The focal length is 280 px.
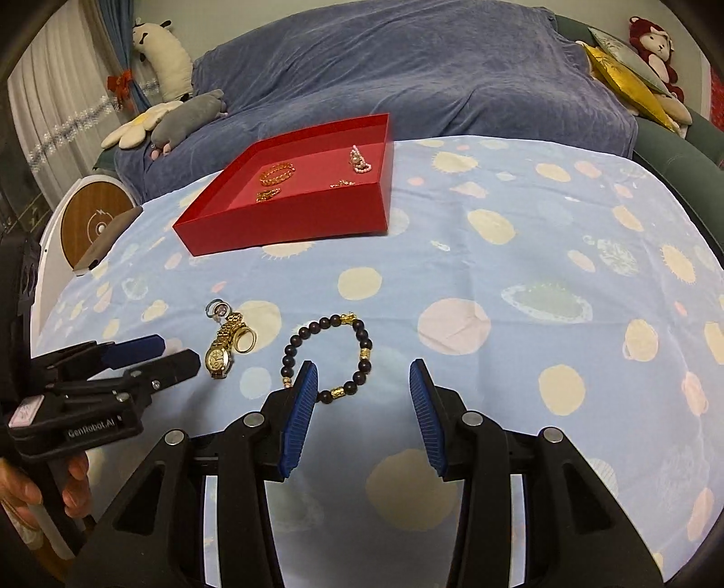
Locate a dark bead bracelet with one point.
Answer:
(333,357)

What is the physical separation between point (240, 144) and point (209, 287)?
0.831m

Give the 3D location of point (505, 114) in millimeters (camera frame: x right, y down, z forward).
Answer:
(435, -543, 634)

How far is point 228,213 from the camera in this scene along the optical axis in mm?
240

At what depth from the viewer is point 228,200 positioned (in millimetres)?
359

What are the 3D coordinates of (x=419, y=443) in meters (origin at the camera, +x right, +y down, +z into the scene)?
(0.031, 0.080, 0.132)

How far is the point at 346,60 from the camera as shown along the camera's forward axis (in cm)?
87.9

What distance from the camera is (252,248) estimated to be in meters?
0.275

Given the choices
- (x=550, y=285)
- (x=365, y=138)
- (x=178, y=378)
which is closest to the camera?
(x=178, y=378)

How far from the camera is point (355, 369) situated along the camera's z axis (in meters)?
0.169

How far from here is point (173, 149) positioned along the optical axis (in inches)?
36.07

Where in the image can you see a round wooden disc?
(92, 225)

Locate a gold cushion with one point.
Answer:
(629, 85)

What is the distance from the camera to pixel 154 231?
0.382m

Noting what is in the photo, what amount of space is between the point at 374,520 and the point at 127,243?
1.932 feet

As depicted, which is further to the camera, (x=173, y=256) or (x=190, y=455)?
(x=173, y=256)

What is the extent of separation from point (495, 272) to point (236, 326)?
0.205m

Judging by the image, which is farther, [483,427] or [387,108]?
[387,108]

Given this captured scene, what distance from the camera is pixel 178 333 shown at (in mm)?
217

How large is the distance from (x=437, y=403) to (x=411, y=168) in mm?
314

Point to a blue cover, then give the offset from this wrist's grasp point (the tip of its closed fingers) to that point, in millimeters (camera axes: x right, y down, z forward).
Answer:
(407,77), offset (170, -845, 673)
